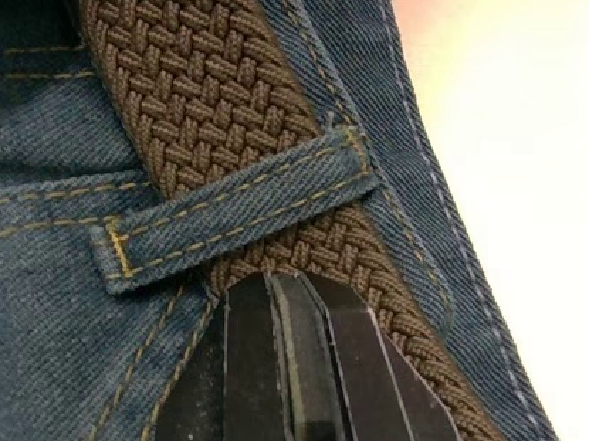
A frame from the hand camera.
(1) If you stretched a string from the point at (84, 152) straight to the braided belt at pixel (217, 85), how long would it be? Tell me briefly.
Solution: About 0.026 metres apart.
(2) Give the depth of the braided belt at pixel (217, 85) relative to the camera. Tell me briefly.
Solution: Roughly 0.095 metres from the viewpoint.
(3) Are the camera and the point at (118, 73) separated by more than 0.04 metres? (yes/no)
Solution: yes
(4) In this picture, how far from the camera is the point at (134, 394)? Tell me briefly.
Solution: Looks like 0.081 metres.
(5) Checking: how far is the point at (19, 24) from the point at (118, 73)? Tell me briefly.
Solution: Looks like 0.024 metres.
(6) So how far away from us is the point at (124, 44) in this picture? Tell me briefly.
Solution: The point at (124, 44) sits about 0.094 metres away.
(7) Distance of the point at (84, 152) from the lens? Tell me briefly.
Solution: I'd say 0.095 metres.
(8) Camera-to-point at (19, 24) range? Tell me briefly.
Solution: Maybe 0.100 metres.
